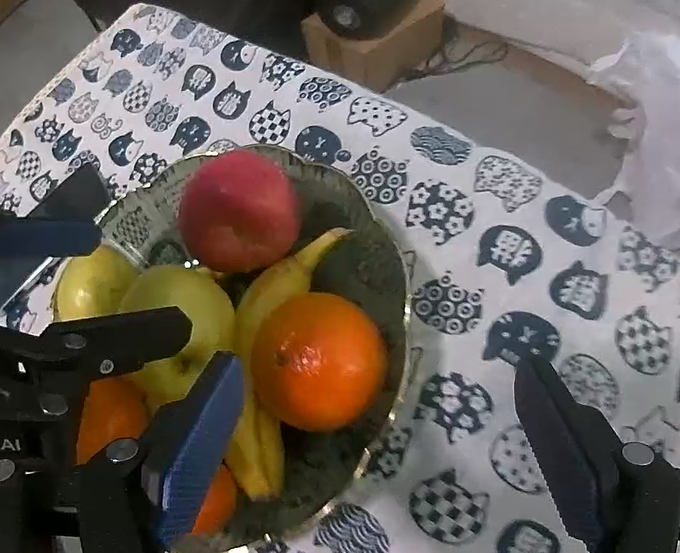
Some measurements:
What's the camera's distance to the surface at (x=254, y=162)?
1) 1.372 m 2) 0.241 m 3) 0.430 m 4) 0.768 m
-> 2)
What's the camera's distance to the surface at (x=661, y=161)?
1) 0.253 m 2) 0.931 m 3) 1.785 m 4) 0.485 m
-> 4)
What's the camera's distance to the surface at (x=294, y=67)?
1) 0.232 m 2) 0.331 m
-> 2)
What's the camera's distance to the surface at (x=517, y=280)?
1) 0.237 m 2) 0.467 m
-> 1)
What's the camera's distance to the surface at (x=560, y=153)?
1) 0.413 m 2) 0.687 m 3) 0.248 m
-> 2)
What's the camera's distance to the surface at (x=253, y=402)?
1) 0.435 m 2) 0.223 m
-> 2)
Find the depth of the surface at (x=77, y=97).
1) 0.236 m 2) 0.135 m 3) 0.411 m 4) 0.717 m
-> 3)
